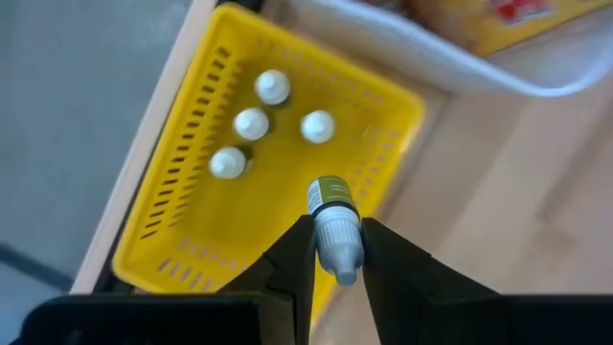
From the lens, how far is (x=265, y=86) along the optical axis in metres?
0.162

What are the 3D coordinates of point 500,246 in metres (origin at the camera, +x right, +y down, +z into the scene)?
(0.135, 0.050, 0.217)

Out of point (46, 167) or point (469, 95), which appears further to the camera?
point (46, 167)

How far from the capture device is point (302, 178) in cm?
21.3

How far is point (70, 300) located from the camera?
35 millimetres

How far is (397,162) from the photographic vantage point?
0.155 metres

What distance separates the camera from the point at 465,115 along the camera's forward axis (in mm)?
205

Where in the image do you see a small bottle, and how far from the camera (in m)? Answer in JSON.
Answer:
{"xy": [333, 222], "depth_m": 0.100}

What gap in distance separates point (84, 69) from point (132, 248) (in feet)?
3.766

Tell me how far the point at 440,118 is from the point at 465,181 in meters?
0.047

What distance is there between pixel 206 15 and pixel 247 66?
43 mm

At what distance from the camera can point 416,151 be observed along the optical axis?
21.0 cm

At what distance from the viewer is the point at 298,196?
21.5 centimetres

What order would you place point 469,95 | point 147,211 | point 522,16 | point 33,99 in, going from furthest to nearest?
1. point 33,99
2. point 469,95
3. point 147,211
4. point 522,16

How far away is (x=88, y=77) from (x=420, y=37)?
123.4cm

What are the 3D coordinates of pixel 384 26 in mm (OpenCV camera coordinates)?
(30, -59, 122)

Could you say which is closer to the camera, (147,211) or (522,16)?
(522,16)

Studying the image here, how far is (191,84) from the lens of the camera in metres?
0.152
